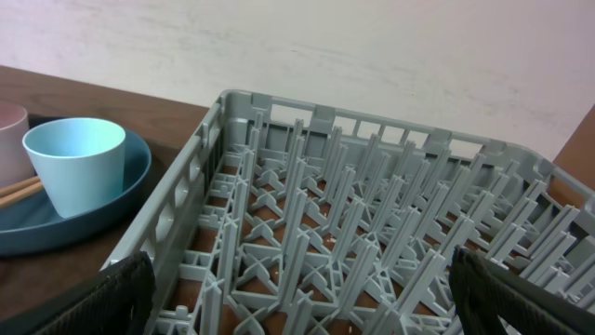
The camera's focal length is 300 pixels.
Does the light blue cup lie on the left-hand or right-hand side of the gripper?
left

